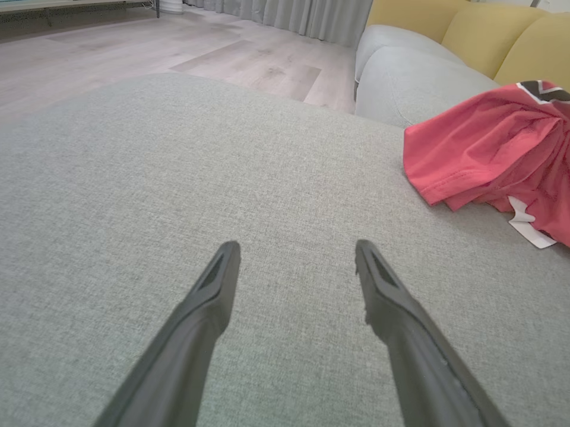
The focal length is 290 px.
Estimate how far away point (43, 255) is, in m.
0.160
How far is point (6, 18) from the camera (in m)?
1.536
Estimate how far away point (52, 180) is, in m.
0.200
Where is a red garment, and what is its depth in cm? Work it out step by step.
Position in the image: (516, 146)
Edges: (508, 211), (549, 83)
Apparent size = sqrt((549 - 508)**2 + (211 - 83)**2) = 134 px
Real size ~ 10.8 cm
Distance = focal length * real size / apparent size = 290 * 10.8 / 134 = 23.4 cm
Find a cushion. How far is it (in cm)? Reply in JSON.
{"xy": [416, 83], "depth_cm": 75.9}
